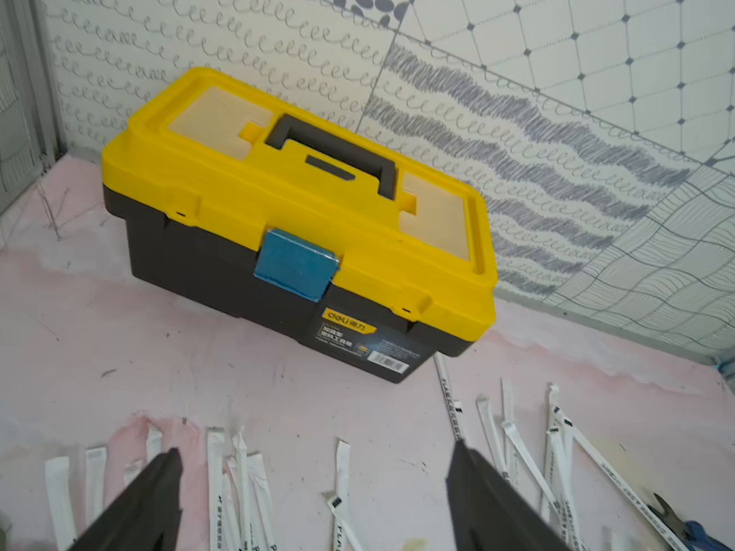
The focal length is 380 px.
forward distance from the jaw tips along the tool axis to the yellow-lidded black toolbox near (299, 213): 0.237 m
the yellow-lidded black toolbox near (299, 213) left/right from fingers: left by 0.015 m
